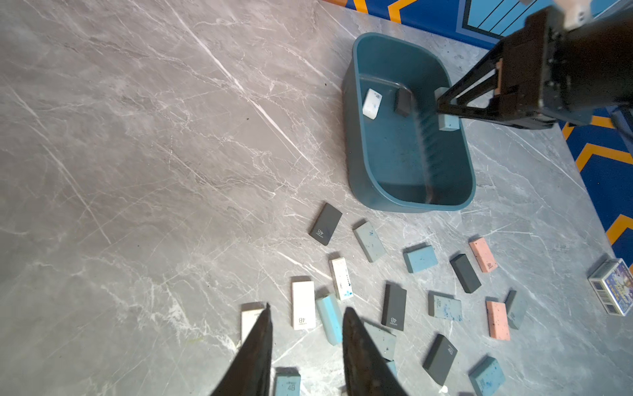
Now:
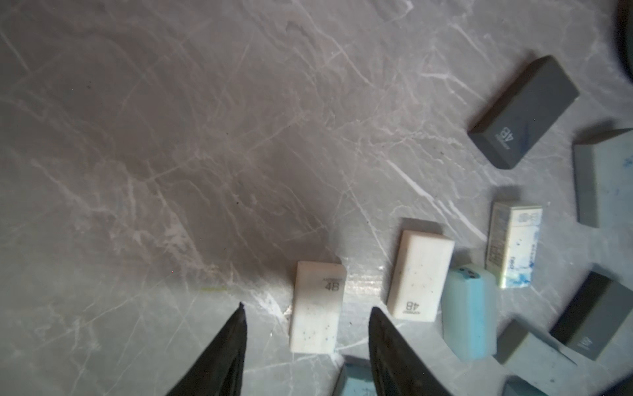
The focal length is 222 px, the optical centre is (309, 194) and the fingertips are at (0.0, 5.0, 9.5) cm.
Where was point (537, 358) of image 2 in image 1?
[374, 336]
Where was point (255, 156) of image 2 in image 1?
[216, 262]
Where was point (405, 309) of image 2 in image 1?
[299, 323]
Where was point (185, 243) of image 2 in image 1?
[179, 314]
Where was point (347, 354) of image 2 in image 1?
[277, 366]
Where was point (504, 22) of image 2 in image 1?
[310, 193]
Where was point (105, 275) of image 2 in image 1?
[131, 346]
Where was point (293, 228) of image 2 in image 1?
[237, 293]
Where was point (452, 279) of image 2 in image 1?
[317, 300]
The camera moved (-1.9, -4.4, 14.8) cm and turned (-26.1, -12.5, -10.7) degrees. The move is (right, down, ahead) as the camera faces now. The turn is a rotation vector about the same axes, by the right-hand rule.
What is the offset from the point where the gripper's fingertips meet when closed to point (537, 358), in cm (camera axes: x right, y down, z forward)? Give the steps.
Match in image 1: (374, 336)
Lens distortion: small
With the camera's turn undone = (374, 336) rotated by (26.1, 12.5, 10.7) degrees = (398, 237)
Shift in x = 398 − 537 = -139 px
Pixels from centre = 398 − 309 = 89 px
Depth = (focal length × move right − pixels from centre × move ahead) ÷ shift = (222 × (-1.9) − 89 × 14.8) ÷ (-139) = (-421.8 − 1317.2) ÷ (-139) = -1739 ÷ (-139) = 12.5 cm
Right of the camera ≈ 12.9 cm
Down from the camera ≈ 8.7 cm
Offset = (right, down, depth) − fingertips = (12.9, 8.7, 12.5) − (0.0, 5.0, 9.5) = (12.9, 3.7, 3.0) cm
Between the fingers? no
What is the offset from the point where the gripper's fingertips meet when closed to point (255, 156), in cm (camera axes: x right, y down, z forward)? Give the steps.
Match in image 1: (216, 262)
Lens distortion: small
With the camera's turn undone = (216, 262) rotated by (26.1, 12.5, 10.7) degrees = (270, 145)
Shift in x = 270 − 255 = 15 px
Pixels from centre = 270 − 309 = -39 px
Depth = (focal length × move right − pixels from centre × move ahead) ÷ shift = (222 × (-1.9) − (-39) × 14.8) ÷ 15 = (-421.8 − (-577.2)) ÷ 15 = 155.4 ÷ 15 = 10.4 cm
Right of the camera ≈ -2.5 cm
Down from the camera ≈ -1.6 cm
Offset = (right, down, depth) − fingertips = (-2.5, -1.6, 10.4) − (0.0, 5.0, 9.5) = (-2.5, -6.6, 0.9) cm
Between the fingers? no
